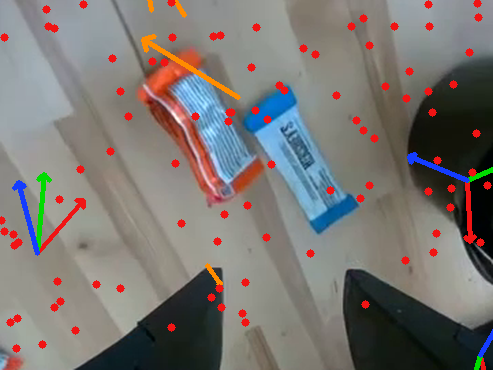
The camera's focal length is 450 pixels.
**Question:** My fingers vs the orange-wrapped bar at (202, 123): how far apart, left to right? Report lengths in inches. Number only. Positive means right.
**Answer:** -1.5

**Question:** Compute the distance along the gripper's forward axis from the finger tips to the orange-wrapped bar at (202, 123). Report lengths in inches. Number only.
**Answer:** 6.1

